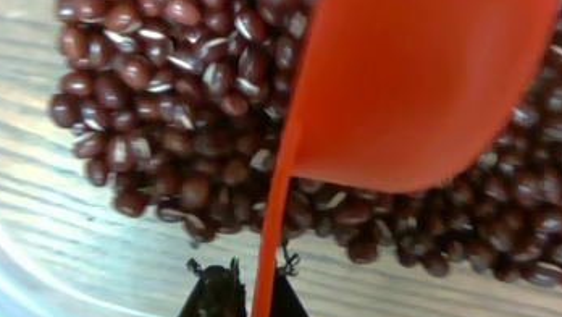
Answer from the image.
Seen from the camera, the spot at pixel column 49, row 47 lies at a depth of 14 centimetres.
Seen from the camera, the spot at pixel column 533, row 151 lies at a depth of 11 centimetres.
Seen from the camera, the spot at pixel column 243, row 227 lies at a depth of 12 centimetres.
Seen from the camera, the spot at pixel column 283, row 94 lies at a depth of 11 centimetres.
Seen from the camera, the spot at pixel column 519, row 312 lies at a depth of 19 centimetres.
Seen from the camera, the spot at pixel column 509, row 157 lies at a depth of 11 centimetres.
